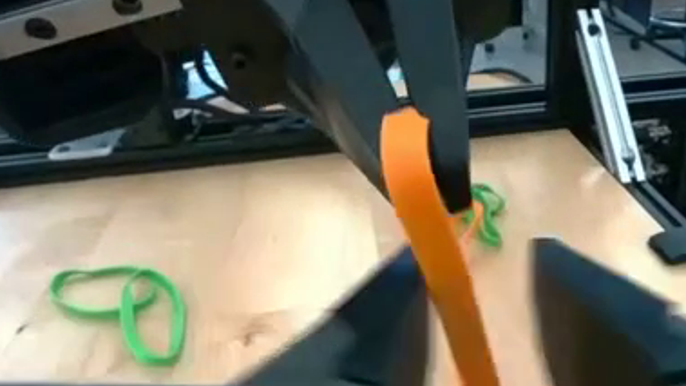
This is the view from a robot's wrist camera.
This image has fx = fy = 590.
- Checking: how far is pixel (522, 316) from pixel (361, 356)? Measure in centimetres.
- The 3D distance between pixel (522, 316) and pixel (361, 356) comes to 26.0 centimetres.
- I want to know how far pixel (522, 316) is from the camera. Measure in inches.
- Seen from the camera, pixel (522, 316) lies at a depth of 11.9 inches.
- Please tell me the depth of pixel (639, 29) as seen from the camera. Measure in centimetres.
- Pixel (639, 29) has a depth from the camera of 318.7 centimetres.
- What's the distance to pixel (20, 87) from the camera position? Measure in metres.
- From where the picture was taken, pixel (20, 87) is about 0.155 metres away.
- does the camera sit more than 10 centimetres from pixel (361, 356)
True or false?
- False
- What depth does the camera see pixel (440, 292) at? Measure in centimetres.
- Pixel (440, 292) appears at a camera distance of 7.8 centimetres.
